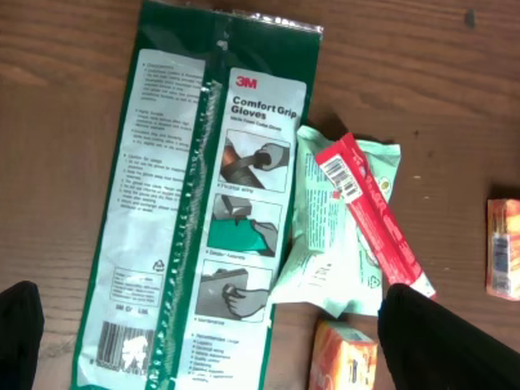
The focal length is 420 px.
Once the picture is rotated 180 degrees, which would have the larger top-origin y pixel value, the pale green pouch or the red stick packet at pixel <343, 164>? Format: JSON
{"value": "the red stick packet"}
If the red stick packet at pixel <343, 164> is the target, which direction of camera turn would worsen the aim, left or right? Format: JSON
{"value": "left"}
